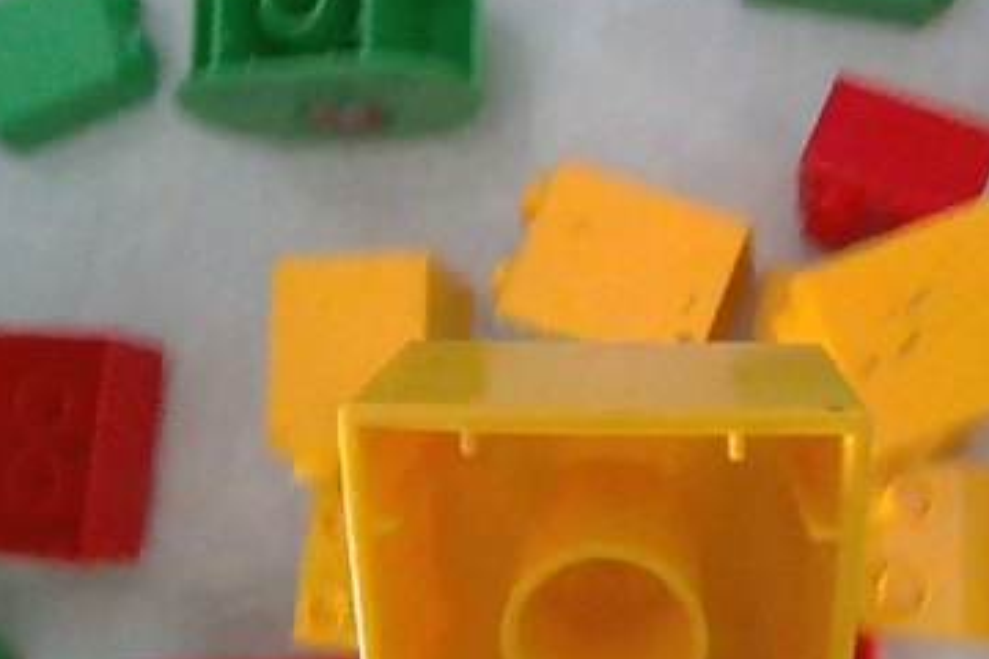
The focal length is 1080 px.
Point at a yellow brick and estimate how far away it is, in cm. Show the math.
Position in the image: (951, 325)
Edges: (877, 240), (972, 426)
Size in the image = √((972 − 877)² + (426 − 240)²) = 209 px
Physical size ≈ 3.3 cm
Depth = focal length × physical size ÷ size in the image = 1080 × 3.3 ÷ 209 = 17.1 cm
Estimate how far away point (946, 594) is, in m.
0.188
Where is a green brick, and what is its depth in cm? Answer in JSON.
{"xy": [56, 56], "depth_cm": 24.1}
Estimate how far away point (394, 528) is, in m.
0.068
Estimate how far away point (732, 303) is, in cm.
20.2
